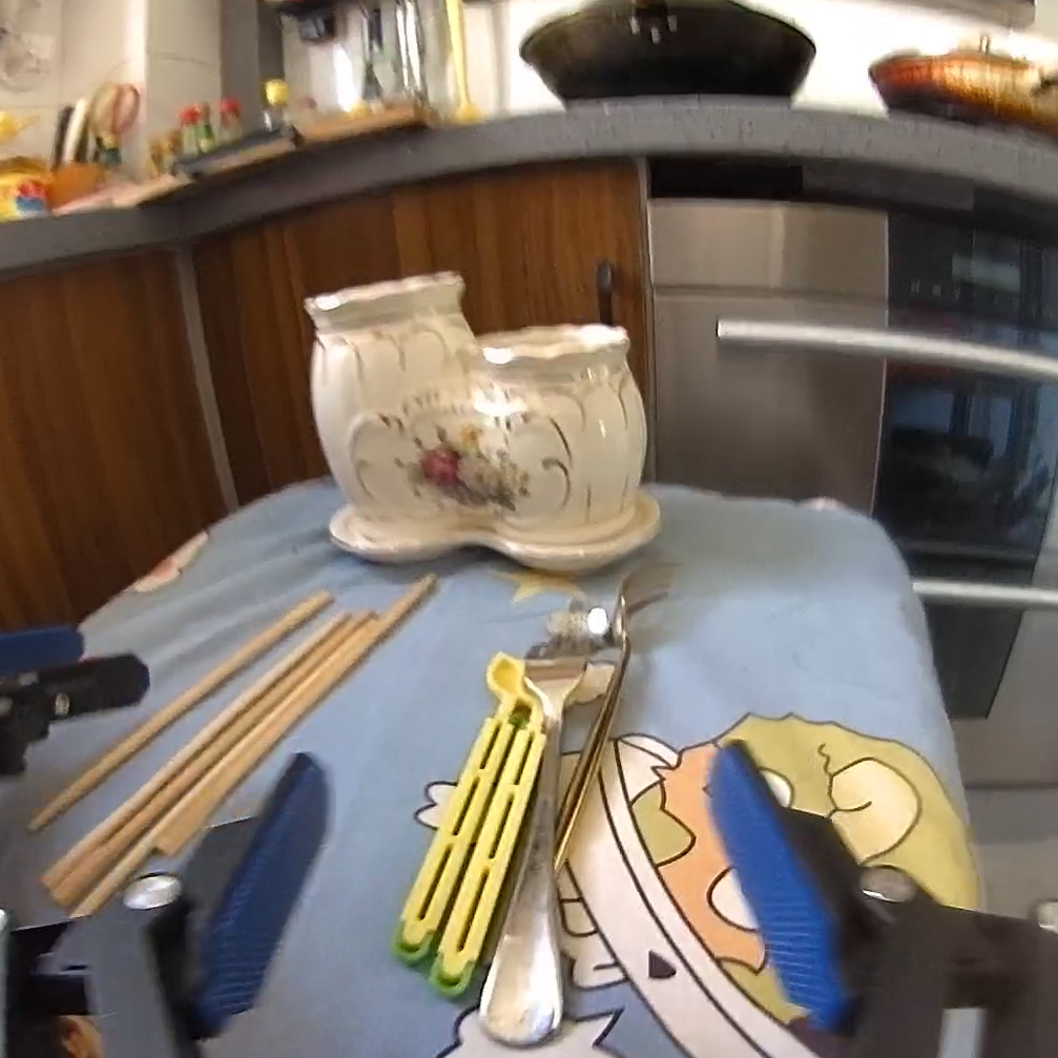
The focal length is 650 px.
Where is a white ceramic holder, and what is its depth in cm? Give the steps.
Position in the image: (468, 424)
Edges: (320, 441), (645, 408)
Span in the image = sqrt((645 - 320)^2 + (441 - 408)^2) = 327 px
Actual span ≈ 16.6 cm
Distance from the camera = focal length * actual span / span in the image = 650 * 16.6 / 327 = 33.0 cm
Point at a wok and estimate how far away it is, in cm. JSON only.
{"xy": [669, 47], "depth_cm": 47.7}
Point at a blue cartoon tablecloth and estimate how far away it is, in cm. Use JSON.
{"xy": [785, 615], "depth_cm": 28.2}
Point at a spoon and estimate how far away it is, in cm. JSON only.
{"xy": [521, 950], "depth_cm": 14.7}
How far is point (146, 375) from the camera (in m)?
0.551
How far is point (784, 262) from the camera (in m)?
0.443
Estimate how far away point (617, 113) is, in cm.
39.3
